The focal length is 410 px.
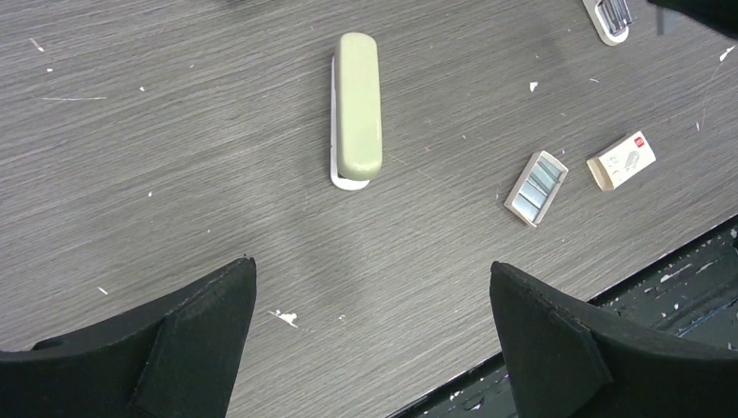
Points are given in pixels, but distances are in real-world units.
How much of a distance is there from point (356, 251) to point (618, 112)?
27.6cm

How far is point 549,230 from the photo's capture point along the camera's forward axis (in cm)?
34.8

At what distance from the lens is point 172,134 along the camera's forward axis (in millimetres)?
287

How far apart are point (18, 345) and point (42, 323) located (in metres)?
0.02

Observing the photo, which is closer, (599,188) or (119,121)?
(119,121)

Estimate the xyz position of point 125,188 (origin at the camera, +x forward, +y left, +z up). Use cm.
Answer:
(27.8, 16.3, 1.4)

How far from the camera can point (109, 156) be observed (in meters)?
0.28

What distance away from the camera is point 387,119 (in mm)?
323

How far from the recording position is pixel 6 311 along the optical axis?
257mm

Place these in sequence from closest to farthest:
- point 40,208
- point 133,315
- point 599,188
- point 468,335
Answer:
point 133,315 < point 40,208 < point 468,335 < point 599,188

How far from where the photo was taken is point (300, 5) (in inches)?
12.39

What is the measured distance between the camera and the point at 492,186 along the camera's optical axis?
339mm

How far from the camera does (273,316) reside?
292 millimetres

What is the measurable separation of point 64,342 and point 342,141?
0.663 ft

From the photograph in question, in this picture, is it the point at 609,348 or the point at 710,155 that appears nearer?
the point at 609,348

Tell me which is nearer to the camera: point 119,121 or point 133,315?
point 133,315

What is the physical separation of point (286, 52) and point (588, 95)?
0.27m

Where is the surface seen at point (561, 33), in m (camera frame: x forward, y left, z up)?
(0.366, -0.173, 0.157)

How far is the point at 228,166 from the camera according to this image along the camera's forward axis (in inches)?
11.56

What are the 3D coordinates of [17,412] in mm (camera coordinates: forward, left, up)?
(55, 47, -27)

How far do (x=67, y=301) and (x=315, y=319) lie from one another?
0.526 feet

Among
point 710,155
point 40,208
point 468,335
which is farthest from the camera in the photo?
point 710,155

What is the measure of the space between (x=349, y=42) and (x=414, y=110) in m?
0.08
